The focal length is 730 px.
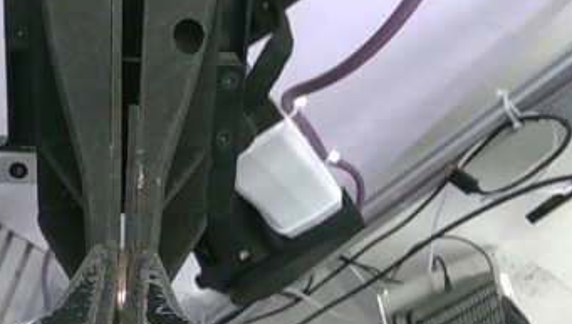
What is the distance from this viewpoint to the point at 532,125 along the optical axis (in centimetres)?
77.6

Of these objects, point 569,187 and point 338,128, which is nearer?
point 569,187

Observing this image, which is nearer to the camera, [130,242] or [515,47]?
[130,242]

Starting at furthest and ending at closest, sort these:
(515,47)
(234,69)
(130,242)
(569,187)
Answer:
1. (515,47)
2. (569,187)
3. (234,69)
4. (130,242)

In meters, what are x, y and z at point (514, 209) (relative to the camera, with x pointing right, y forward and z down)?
(0.313, 1.085, 0.067)

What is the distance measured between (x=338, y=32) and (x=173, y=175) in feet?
2.158

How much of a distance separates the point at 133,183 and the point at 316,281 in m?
0.774

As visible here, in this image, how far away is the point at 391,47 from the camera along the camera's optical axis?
829 millimetres

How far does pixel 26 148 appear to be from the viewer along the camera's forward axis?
218 millimetres

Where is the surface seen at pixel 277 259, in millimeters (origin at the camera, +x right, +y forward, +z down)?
(-8, 496, 66)

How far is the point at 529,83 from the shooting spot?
778mm

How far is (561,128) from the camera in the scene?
30.17 inches

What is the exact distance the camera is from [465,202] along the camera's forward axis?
0.816 m

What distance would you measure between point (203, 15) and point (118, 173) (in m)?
0.046

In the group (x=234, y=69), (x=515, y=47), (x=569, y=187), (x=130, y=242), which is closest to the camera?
(x=130, y=242)

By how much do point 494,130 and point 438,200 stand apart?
102mm

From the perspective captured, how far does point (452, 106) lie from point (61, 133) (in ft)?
2.410

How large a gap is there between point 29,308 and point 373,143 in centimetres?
46.1

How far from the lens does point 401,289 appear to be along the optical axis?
77.0 centimetres

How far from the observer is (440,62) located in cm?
84.8

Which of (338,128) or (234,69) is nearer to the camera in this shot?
(234,69)

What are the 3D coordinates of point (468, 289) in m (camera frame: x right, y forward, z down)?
(0.211, 0.902, 0.151)

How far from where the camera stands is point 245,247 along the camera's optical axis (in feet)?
1.620
